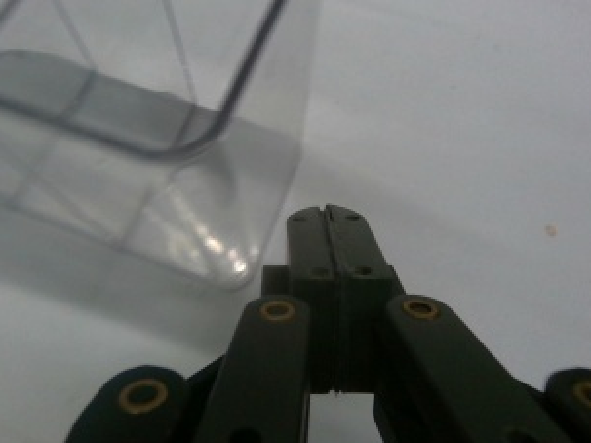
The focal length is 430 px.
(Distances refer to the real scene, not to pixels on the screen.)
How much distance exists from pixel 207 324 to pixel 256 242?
1.19 inches

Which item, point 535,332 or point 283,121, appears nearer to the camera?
point 535,332

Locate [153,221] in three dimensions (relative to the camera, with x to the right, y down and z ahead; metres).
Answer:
(-0.048, 0.000, 0.142)

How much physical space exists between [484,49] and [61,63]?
0.17 metres

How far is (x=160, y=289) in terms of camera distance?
0.13 m

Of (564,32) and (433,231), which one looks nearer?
(433,231)

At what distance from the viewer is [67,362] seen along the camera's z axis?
0.413 ft

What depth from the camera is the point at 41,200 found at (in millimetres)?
143

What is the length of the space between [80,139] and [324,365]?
12.5cm

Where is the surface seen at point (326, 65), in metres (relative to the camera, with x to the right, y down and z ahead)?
(0.012, -0.061, 0.165)

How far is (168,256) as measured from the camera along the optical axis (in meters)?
0.14

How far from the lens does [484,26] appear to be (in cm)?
17.2

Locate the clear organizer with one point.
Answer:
[114,131]

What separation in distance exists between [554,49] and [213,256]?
155 mm

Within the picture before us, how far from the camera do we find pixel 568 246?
141 mm

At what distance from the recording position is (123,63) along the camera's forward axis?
164 mm

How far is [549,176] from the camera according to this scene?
149mm
